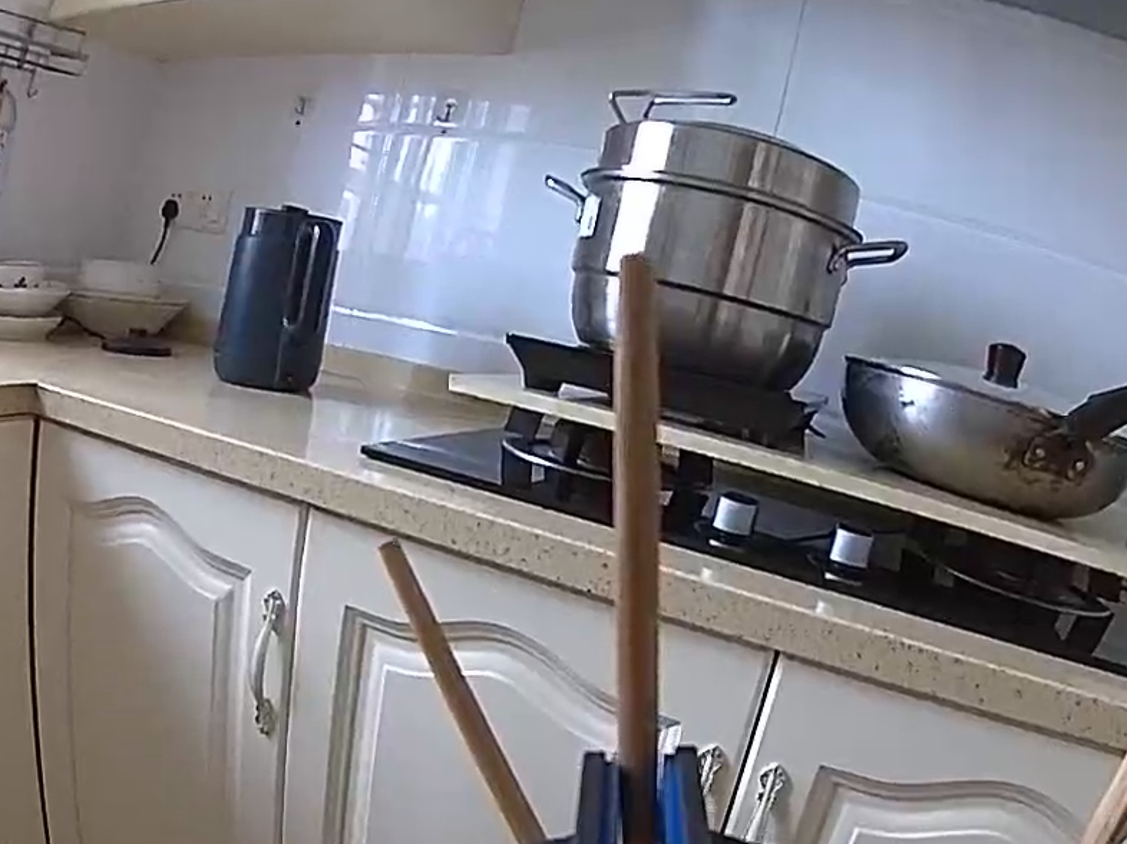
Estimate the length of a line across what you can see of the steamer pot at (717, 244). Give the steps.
Actual size ≈ 28.6 cm
Opposite edges: (584, 174), (827, 330)
Apparent size = √((827 - 584)² + (330 - 174)²) = 289 px
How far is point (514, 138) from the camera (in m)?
1.196
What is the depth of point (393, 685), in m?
0.723
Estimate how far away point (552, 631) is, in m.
0.667
